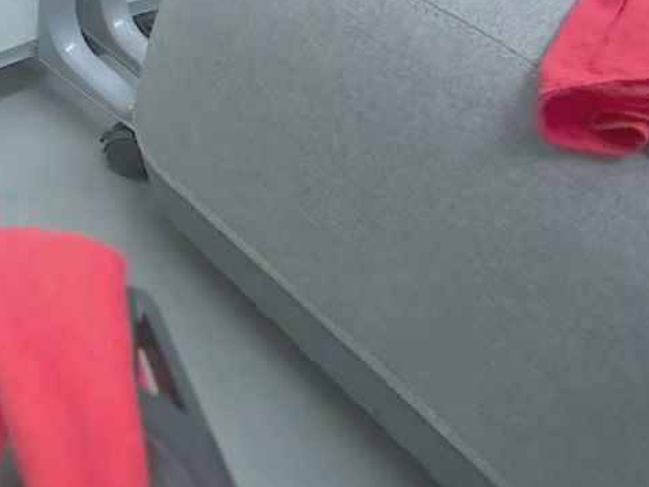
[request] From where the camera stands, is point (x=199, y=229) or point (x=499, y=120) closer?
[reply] point (x=499, y=120)
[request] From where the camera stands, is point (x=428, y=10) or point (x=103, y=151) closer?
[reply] point (x=428, y=10)
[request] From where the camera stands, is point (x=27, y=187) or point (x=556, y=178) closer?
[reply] point (x=556, y=178)
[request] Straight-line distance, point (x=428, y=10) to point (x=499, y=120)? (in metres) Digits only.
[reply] 0.075
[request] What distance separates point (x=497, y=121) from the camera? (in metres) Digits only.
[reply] 0.382
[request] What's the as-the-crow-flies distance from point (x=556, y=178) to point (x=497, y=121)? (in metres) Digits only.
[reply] 0.040
